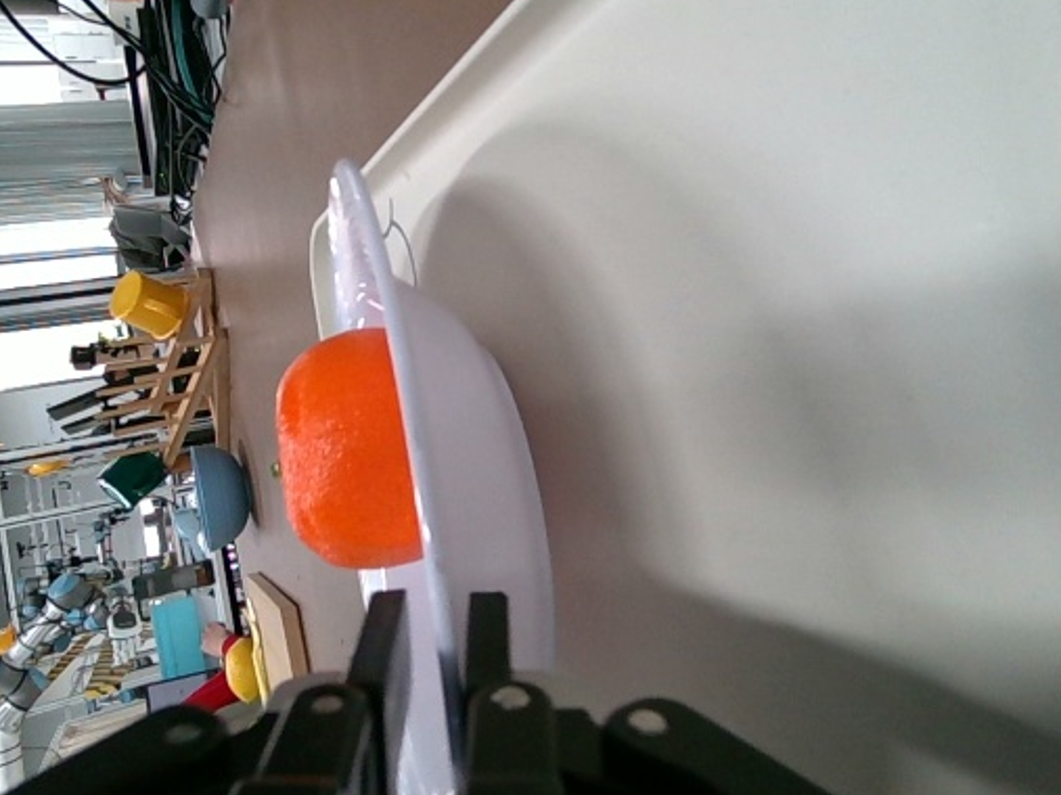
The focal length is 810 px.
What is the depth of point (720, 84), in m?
0.145
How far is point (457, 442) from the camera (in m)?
0.170
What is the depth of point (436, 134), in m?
0.259
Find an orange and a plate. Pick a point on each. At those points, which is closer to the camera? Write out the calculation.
Orange: pixel (340, 415), depth ≈ 21.6 cm
Plate: pixel (478, 503), depth ≈ 16.7 cm
Compare the depths: 16.7 < 21.6
Answer: plate
